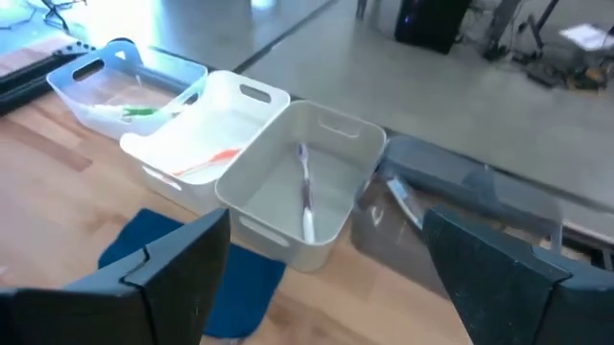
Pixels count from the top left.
Using depth, how far is pixel (216, 264) from pixel (446, 74)? A rough figure will do.
Answer: Around 2619 mm, point to point.
Estimate the distance between the camera and pixel (76, 131). A rough figure will do.
Answer: It's roughly 483 mm from the lens.
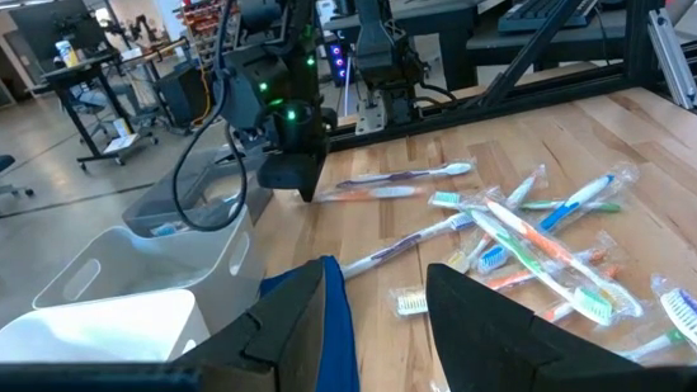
Using depth, how far is pixel (456, 130) from pixel (154, 88)? A rough figure will do.
Answer: Around 4059 mm, point to point.
Estimate the distance between the camera and pixel (474, 45). A rough figure will do.
Answer: It's roughly 883 mm from the lens.
